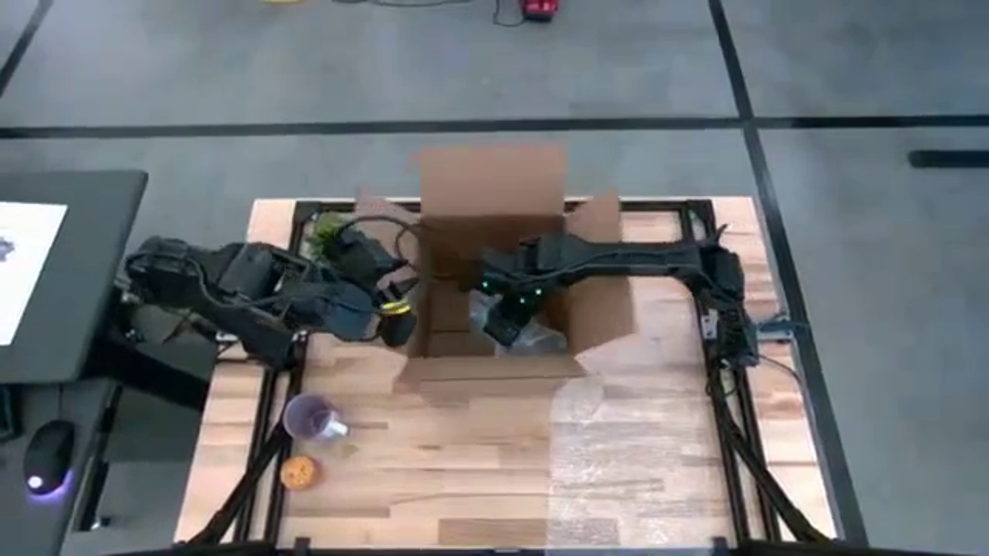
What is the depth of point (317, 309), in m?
0.522
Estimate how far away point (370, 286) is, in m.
0.622
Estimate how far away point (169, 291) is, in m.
0.690
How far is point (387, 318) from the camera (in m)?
0.637
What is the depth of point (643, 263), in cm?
67.7
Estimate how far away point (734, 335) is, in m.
0.874
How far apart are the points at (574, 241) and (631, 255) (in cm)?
8.2
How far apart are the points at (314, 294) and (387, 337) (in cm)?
15.4
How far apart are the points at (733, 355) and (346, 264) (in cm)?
70.7
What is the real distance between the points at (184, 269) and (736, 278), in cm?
72.0
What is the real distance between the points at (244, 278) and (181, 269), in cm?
11.2
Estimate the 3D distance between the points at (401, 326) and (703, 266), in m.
0.447
